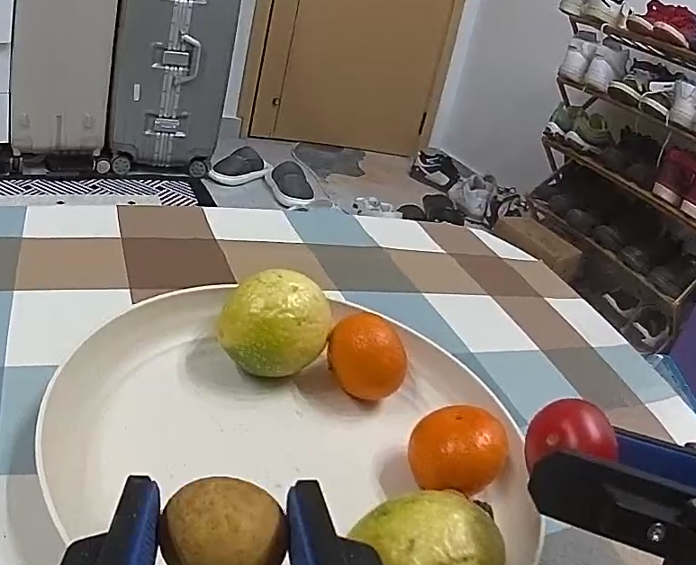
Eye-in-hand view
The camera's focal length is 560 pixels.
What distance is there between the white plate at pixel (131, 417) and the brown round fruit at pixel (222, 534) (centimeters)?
14 cm

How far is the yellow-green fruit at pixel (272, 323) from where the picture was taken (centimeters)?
26 cm

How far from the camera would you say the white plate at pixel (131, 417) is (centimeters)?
23 cm

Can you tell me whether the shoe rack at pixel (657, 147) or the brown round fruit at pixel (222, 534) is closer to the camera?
the brown round fruit

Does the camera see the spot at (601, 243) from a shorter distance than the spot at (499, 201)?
yep

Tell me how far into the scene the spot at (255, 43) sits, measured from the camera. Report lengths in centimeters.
224 cm

